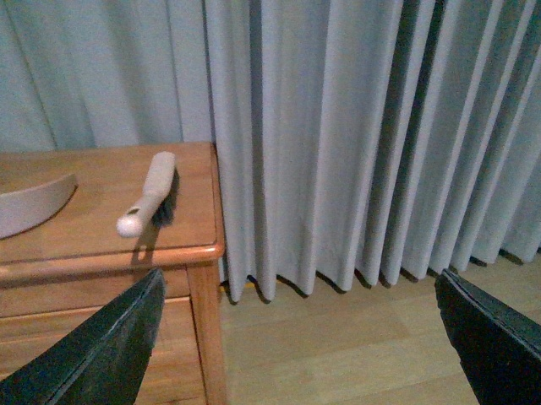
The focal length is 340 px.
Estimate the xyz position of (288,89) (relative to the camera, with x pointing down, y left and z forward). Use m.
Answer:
(-0.279, -0.043, 0.797)

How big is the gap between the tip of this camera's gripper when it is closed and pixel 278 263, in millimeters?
1033

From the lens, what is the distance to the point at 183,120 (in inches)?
31.11

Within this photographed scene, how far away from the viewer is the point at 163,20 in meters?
0.69

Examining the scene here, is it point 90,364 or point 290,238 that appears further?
point 290,238

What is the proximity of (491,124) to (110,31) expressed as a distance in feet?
3.18

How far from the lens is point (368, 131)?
2.768ft

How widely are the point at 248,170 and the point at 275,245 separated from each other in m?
0.28

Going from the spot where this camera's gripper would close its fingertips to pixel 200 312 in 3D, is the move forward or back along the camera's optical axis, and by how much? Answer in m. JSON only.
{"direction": "forward", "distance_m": 0.419}

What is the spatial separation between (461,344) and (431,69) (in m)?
0.85

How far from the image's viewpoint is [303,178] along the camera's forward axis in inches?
36.85

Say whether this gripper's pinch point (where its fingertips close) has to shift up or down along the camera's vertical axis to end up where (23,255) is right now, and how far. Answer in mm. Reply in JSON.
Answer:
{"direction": "down", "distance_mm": 41}

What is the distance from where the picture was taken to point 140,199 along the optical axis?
407 mm

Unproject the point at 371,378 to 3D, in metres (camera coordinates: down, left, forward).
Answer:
(0.450, -0.263, 0.871)

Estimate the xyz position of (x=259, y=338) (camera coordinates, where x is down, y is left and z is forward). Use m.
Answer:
(0.389, 0.032, 0.985)

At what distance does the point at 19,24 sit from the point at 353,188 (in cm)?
82.8

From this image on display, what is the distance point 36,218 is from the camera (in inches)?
18.87

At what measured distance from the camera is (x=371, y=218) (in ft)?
3.41

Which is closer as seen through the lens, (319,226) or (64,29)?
(64,29)

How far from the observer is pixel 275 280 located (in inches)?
46.82

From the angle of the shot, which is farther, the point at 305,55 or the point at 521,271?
the point at 521,271

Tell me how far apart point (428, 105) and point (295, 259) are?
1.931ft

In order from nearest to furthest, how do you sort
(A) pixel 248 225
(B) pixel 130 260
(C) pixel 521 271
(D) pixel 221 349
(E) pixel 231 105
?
(B) pixel 130 260 < (D) pixel 221 349 < (E) pixel 231 105 < (A) pixel 248 225 < (C) pixel 521 271

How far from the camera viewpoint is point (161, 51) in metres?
0.72

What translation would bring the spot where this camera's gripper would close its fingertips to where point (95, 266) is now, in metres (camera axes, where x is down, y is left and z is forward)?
(0.054, 0.231, 0.325)

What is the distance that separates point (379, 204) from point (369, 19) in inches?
19.33

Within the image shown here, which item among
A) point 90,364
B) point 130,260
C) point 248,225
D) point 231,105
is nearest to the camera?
point 90,364
